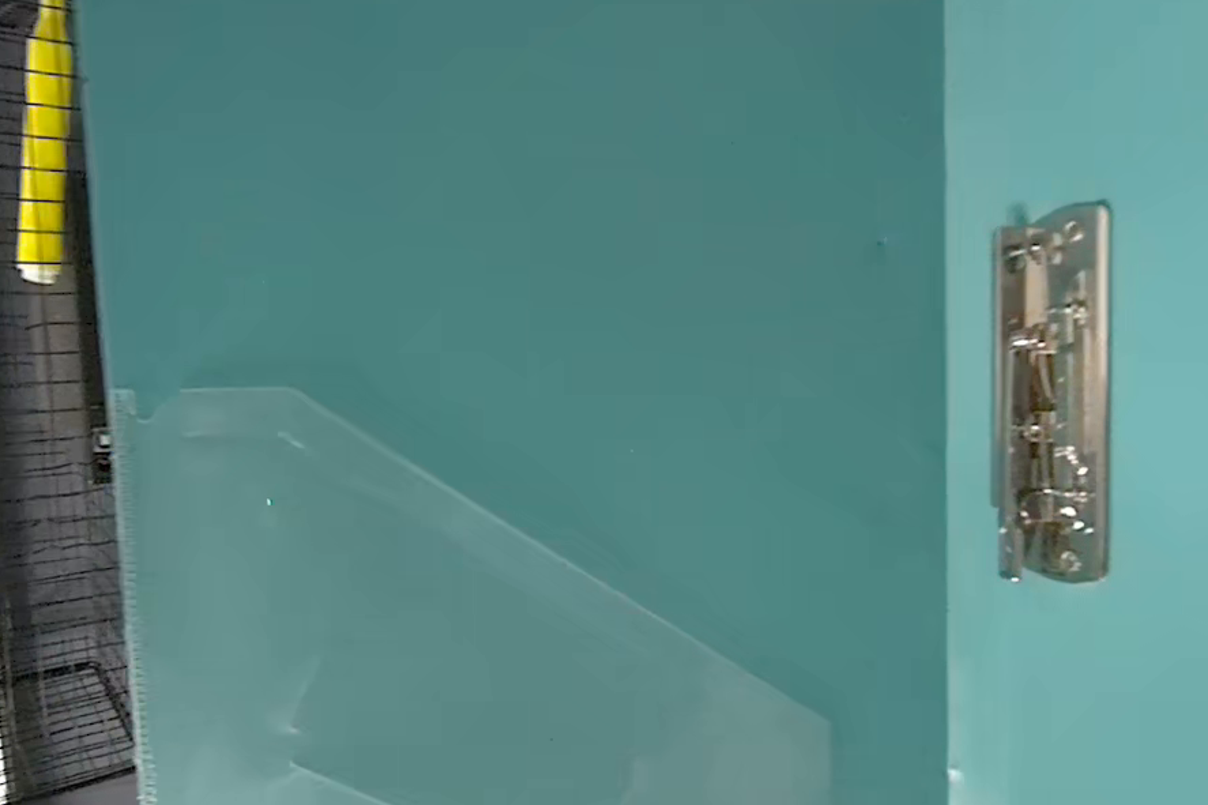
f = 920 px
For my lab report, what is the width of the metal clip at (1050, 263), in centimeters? 3.4 cm
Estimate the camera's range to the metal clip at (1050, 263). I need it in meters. 0.262 m
